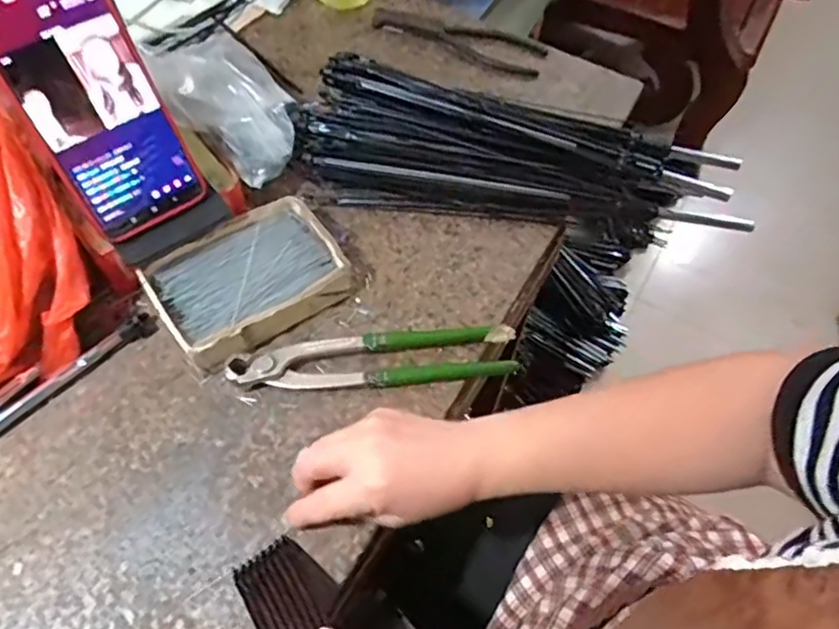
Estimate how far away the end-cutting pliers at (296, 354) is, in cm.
44.9
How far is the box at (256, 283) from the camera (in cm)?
46.5
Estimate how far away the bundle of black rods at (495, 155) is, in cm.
53.7
